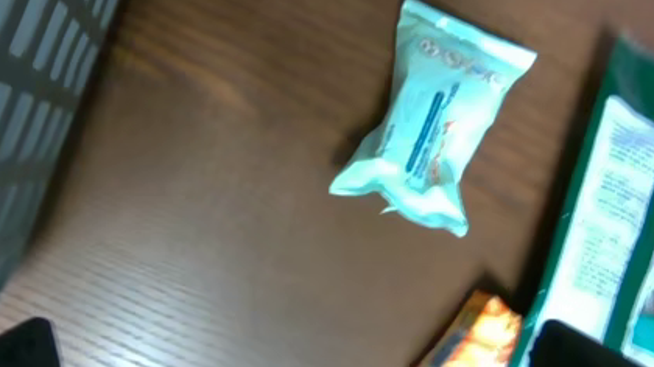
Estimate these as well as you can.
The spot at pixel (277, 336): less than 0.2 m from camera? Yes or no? No.
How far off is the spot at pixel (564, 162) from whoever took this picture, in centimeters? 33.9 cm.
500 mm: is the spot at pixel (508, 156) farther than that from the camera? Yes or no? No.
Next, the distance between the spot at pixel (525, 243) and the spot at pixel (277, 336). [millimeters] 168 mm.
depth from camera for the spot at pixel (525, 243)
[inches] 13.2 in.
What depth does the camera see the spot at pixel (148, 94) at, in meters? 0.295 m.
